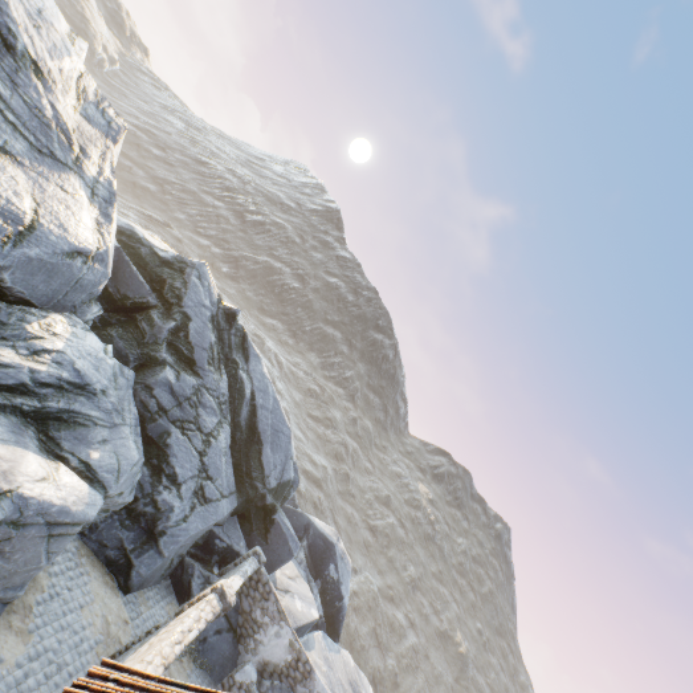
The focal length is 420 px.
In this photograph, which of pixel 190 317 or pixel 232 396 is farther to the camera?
pixel 232 396

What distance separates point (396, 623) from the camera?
52.0 meters

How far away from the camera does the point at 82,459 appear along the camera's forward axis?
33.1 feet

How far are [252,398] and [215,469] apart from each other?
457 centimetres

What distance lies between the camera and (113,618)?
39.7 feet

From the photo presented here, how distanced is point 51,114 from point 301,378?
64.2 metres

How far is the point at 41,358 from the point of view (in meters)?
10.1

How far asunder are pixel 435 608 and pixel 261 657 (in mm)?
61693

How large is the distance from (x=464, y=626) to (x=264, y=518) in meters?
73.0

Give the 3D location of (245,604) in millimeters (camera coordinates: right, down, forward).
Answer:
(-3980, 10109, 16865)

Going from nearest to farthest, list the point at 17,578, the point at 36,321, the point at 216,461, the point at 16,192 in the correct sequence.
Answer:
the point at 17,578 → the point at 16,192 → the point at 36,321 → the point at 216,461

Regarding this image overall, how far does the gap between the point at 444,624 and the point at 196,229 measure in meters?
78.8

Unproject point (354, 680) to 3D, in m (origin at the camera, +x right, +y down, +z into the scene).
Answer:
(0.37, 17.10, 22.18)

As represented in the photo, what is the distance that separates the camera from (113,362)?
1265 centimetres

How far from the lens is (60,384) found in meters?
10.2

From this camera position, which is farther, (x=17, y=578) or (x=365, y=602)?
(x=365, y=602)

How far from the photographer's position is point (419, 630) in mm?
57286

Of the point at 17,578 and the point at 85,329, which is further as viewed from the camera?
the point at 85,329

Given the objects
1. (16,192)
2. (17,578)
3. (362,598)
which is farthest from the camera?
(362,598)

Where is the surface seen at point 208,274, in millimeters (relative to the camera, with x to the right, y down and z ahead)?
(-6435, -3343, 19589)

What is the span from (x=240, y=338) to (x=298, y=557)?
44.3 ft

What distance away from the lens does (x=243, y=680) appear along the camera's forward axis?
15.5m

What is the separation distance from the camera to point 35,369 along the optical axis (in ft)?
31.7
